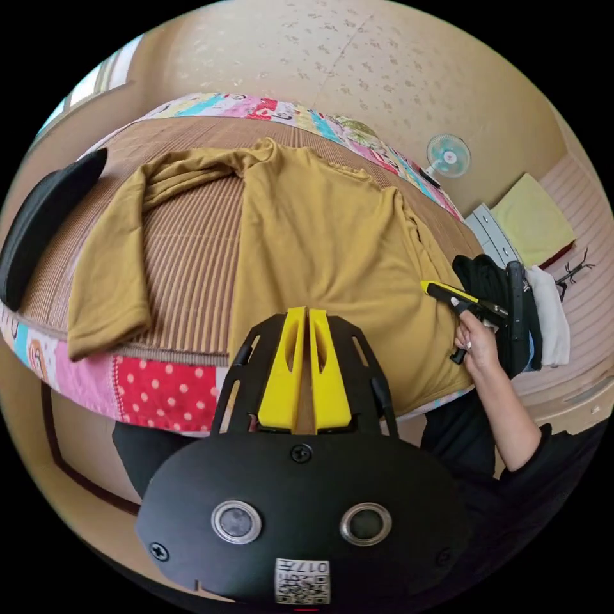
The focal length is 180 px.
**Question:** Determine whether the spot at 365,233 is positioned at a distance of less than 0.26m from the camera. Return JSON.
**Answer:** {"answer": false}

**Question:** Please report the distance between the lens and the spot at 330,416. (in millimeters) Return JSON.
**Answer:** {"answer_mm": 62}

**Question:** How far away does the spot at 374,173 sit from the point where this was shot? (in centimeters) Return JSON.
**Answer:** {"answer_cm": 61.6}

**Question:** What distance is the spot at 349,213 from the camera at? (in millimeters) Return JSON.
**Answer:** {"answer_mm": 352}

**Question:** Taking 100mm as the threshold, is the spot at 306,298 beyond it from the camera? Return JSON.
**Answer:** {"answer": true}

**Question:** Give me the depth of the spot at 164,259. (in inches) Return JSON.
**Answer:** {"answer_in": 7.2}

